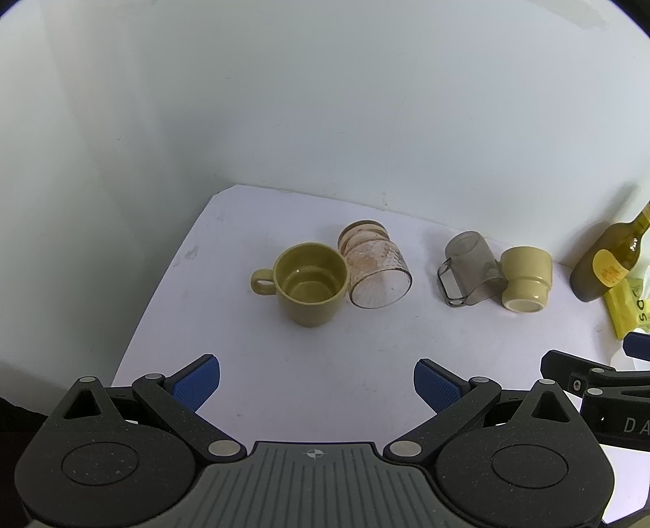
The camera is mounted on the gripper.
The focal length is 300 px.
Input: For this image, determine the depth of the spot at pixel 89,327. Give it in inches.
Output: 27 inches
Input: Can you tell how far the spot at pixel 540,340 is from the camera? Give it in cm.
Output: 40 centimetres
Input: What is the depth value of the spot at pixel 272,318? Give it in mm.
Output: 417 millimetres
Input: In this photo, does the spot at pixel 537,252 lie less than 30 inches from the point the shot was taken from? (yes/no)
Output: yes
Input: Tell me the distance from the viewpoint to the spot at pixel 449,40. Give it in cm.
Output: 26 centimetres
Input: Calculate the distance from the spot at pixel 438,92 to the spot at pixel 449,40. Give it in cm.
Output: 8 centimetres
